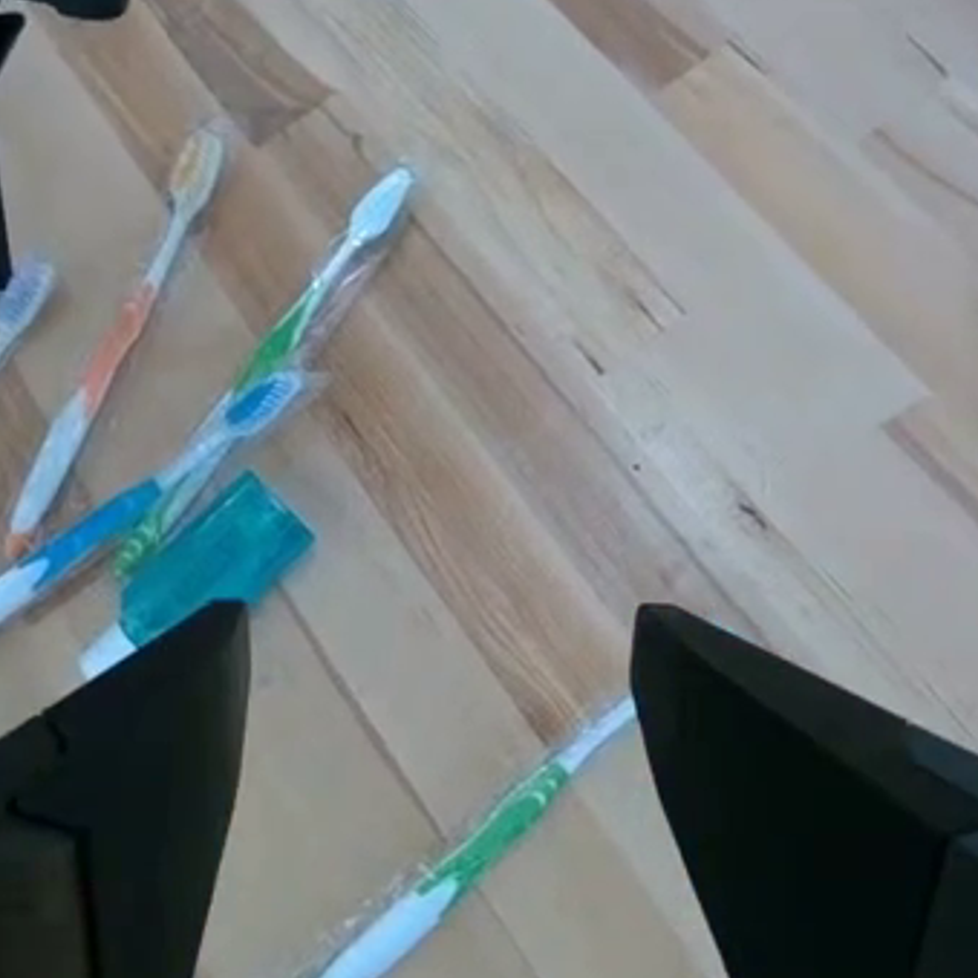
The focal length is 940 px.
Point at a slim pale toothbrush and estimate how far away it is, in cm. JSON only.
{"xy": [194, 174], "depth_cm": 38.7}
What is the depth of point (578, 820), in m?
0.301
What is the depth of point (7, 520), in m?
0.366
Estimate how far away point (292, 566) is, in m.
0.340
